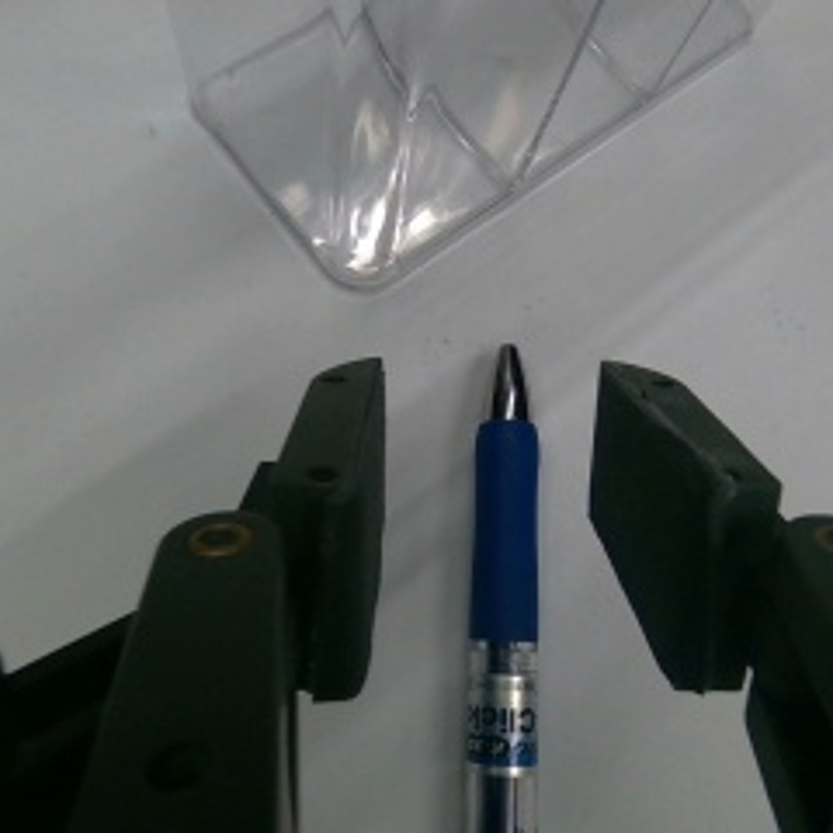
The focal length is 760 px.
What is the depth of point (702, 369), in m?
0.15
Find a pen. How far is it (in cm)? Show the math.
Location: (505, 546)
Endpoints: (473, 588), (536, 588)
Apparent span = 536 − 473 = 63 px
Physical span ≈ 1.0 cm
Depth = focal length × physical span / apparent span = 760 × 1.0 / 63 = 12.1 cm
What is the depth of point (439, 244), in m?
0.15
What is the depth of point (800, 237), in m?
0.16
